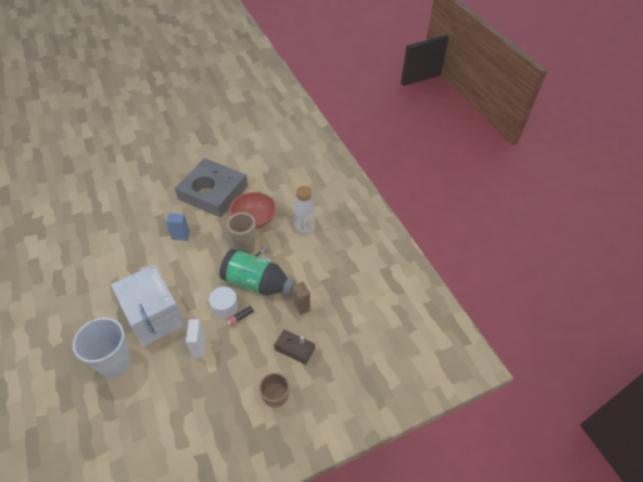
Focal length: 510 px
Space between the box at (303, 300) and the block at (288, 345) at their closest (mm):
47 mm
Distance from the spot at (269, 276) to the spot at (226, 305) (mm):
95 mm
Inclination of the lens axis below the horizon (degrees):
52 degrees
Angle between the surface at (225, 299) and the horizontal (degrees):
1 degree
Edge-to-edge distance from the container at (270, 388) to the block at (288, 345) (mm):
46 mm
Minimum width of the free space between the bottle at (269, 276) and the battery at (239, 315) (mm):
28 mm
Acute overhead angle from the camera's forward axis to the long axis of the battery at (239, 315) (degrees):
52 degrees
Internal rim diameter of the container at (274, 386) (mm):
45 mm
